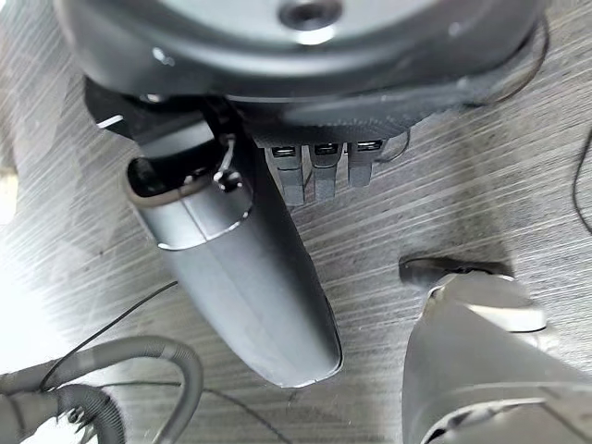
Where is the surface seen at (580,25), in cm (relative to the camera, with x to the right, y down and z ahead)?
(43.3, -31.4, 40.9)

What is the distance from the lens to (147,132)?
0.179 feet

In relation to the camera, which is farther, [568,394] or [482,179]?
[482,179]

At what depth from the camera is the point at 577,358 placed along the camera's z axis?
17.94 inches

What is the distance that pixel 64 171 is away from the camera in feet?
3.555

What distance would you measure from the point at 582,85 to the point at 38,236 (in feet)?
5.833

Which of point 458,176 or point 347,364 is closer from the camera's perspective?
point 458,176

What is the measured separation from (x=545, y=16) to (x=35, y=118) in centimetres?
164.0

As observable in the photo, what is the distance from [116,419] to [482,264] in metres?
0.671

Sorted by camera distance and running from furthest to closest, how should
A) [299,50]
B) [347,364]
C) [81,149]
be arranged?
[81,149] → [347,364] → [299,50]

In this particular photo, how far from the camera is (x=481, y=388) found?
0.190 m

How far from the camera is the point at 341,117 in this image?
6.2 cm

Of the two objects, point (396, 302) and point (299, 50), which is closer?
point (299, 50)

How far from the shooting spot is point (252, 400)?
0.780 m

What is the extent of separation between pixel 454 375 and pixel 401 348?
392mm

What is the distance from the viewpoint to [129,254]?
0.949 m

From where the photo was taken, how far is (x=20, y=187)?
1.245m

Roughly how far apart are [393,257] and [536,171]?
27.1cm

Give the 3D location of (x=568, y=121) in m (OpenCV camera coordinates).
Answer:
(0.426, -0.171, 0.432)

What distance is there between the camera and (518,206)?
47.2cm

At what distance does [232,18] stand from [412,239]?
1.841 ft

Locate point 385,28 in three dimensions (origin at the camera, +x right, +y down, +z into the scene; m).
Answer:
(0.013, -0.030, 0.041)

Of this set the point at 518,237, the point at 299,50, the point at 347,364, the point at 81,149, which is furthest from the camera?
the point at 81,149
